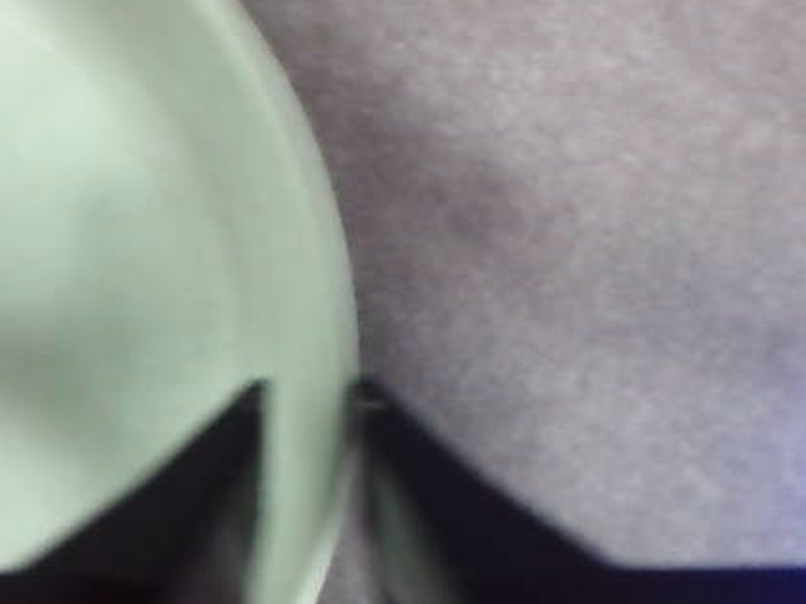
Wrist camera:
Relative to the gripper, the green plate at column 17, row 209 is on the left.
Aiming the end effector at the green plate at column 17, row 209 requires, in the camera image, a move up.
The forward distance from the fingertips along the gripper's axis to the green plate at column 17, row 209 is 1.8 inches.
